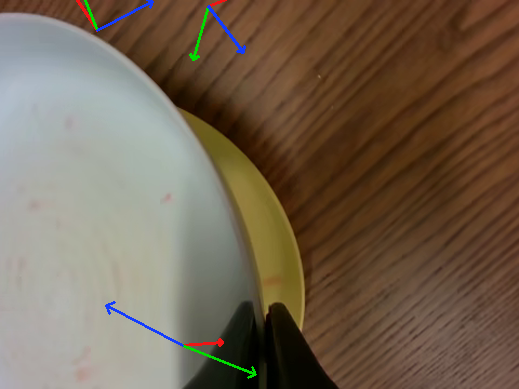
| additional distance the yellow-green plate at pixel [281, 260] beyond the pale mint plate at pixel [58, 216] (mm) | 33 |
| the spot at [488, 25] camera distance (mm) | 143 |
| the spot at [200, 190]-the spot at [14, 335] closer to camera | spot at [200, 190] |
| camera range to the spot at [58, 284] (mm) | 136 |
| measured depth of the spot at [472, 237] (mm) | 159 |
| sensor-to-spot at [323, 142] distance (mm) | 159 |
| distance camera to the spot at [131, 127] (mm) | 116 |
